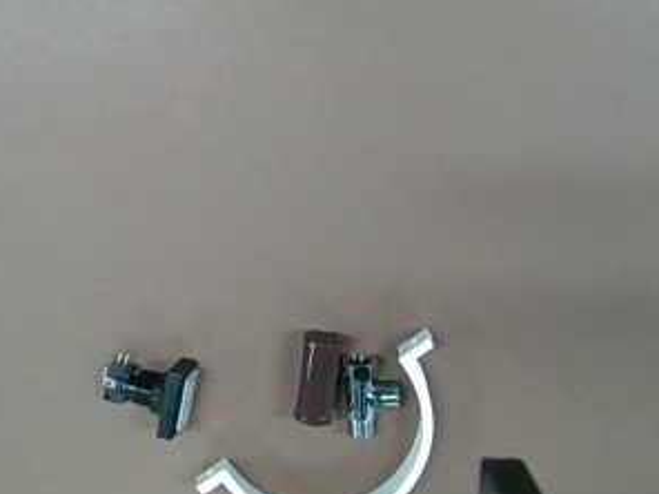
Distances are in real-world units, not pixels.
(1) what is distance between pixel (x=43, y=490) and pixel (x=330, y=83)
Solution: 14.6 in
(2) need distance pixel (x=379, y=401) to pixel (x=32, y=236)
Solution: 10.7 in
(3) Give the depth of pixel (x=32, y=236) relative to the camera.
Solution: 23.9 in
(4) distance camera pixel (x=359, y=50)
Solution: 23.0 in
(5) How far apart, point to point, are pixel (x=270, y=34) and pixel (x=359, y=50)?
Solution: 2.4 in
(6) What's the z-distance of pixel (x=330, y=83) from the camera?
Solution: 23.2 in
